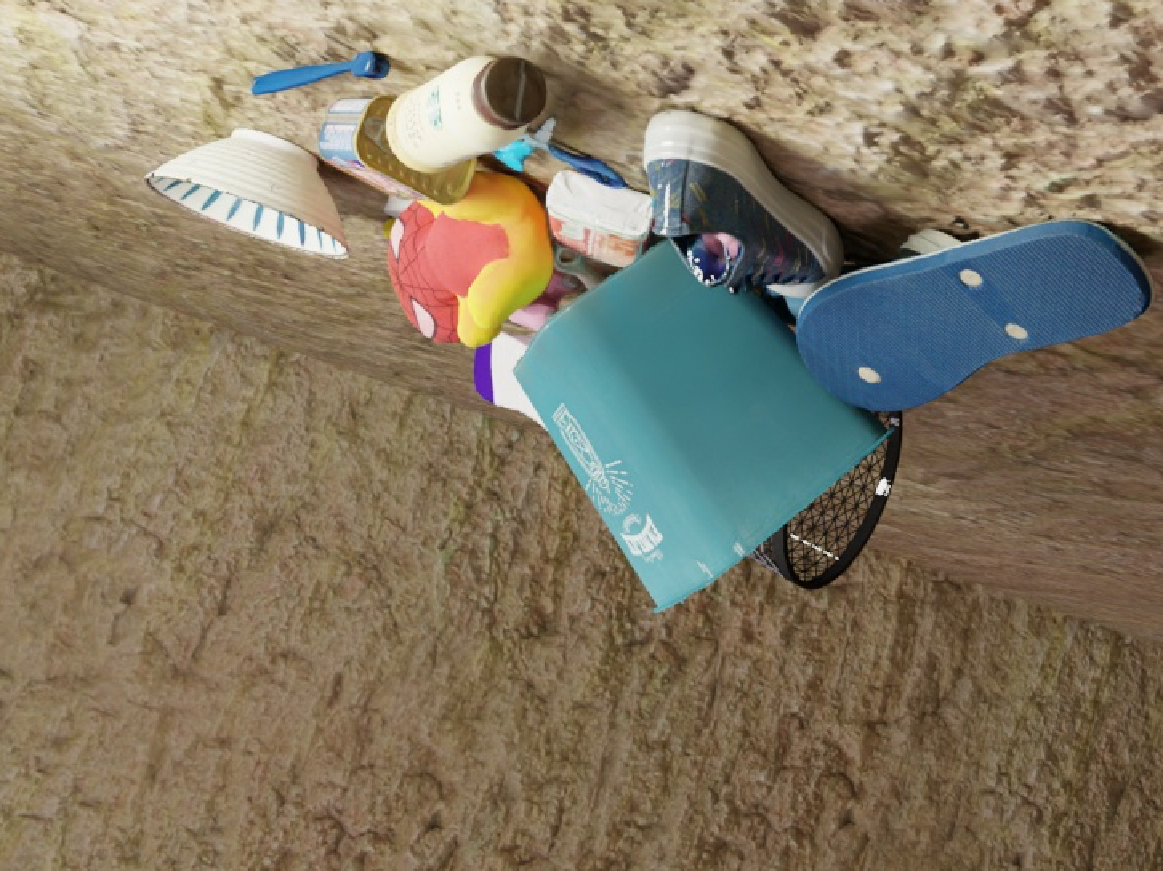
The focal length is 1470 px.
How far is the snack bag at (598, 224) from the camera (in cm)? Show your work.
Opposite edges: (544, 203), (650, 236)
Physical size parallel to the image plane: about 8.3 cm
Apparent size = sqrt((650 - 544)^2 + (236 - 203)^2) = 111 px
Distance from the camera = focal length * physical size / apparent size = 1470 * 8.3 / 111 = 109.9 cm
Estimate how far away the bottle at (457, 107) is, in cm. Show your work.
Opposite edges: (387, 146), (543, 73)
Physical size parallel to the image plane: about 10.5 cm
Apparent size = sqrt((543 - 387)^2 + (146 - 73)^2) = 172 px
Distance from the camera = focal length * physical size / apparent size = 1470 * 10.5 / 172 = 89.7 cm
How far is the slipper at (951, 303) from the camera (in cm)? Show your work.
Opposite edges: (804, 366), (1136, 256)
Physical size parallel to the image plane: about 22.4 cm
Apparent size = sqrt((1136 - 804)^2 + (366 - 256)^2) = 350 px
Distance from the camera = focal length * physical size / apparent size = 1470 * 22.4 / 350 = 94.1 cm
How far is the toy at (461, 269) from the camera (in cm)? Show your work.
Opposite edges: (480, 169), (479, 347)
Physical size parallel to the image plane: about 14.3 cm
Apparent size = sqrt((480 - 479)^2 + (347 - 169)^2) = 178 px
Distance from the camera = focal length * physical size / apparent size = 1470 * 14.3 / 178 = 118.1 cm
